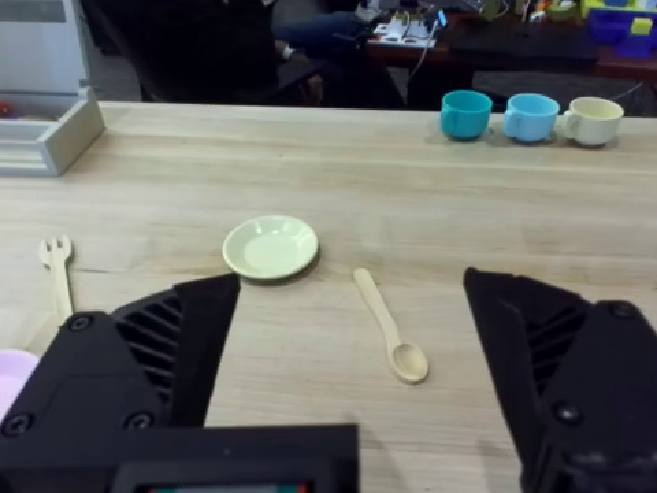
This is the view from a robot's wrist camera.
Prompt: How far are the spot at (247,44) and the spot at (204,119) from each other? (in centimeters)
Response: approx. 61.3 centimeters

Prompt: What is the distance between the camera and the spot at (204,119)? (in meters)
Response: approx. 0.626 meters

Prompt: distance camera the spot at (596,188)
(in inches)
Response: approx. 19.6 inches

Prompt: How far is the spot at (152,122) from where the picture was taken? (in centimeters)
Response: approx. 62.2 centimeters

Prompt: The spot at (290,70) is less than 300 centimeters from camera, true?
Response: yes

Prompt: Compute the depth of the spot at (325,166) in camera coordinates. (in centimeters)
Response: approx. 53.6 centimeters

